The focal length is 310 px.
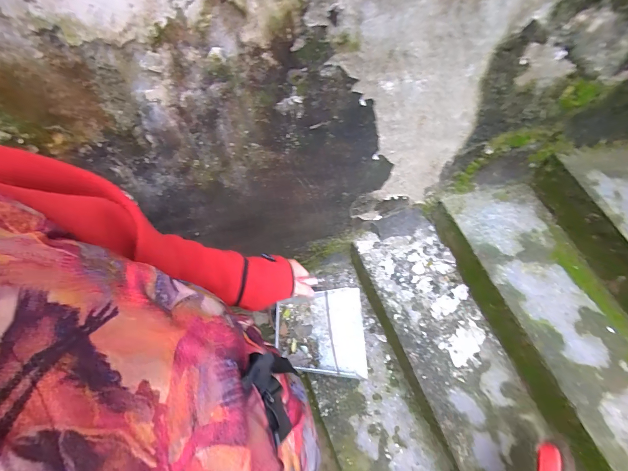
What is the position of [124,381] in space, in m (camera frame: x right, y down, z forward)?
(-0.112, 0.086, 0.184)

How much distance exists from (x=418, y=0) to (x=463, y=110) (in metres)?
0.301

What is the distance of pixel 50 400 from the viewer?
15.0 centimetres

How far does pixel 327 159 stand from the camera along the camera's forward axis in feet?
2.688

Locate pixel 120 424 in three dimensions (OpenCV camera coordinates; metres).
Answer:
(-0.103, 0.100, 0.165)

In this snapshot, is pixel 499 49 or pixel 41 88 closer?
pixel 41 88

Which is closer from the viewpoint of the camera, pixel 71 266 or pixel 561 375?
pixel 71 266

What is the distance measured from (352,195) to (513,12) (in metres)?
0.538

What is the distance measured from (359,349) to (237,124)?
0.736 metres

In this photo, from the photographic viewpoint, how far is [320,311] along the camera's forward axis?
104.6 cm

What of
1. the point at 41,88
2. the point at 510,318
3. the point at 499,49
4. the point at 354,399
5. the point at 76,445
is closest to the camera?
the point at 76,445

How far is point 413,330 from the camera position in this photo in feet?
3.288

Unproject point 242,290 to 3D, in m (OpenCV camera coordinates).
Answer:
(-0.114, 0.088, 0.499)

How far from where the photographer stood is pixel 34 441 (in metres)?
0.135

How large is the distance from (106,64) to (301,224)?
0.624 m

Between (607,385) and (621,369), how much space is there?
0.061 metres

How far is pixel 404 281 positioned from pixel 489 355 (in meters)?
0.335

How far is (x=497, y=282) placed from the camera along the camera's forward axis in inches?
36.17

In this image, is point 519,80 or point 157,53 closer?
point 157,53

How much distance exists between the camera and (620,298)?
0.858 m

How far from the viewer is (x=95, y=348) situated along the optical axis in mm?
187

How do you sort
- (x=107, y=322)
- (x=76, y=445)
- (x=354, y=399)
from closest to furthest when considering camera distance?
1. (x=76, y=445)
2. (x=107, y=322)
3. (x=354, y=399)

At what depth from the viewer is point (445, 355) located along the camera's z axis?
967 millimetres
